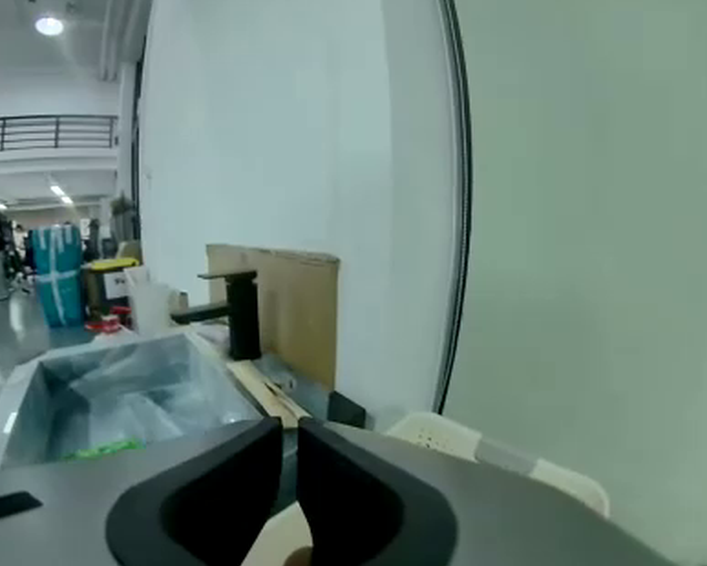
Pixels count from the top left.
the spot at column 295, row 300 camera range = 496 mm
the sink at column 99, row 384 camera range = 431 mm
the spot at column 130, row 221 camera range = 3864 mm
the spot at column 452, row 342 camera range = 538 mm
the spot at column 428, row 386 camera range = 537 mm
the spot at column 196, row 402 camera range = 521 mm
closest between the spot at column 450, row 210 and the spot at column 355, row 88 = the spot at column 355, row 88
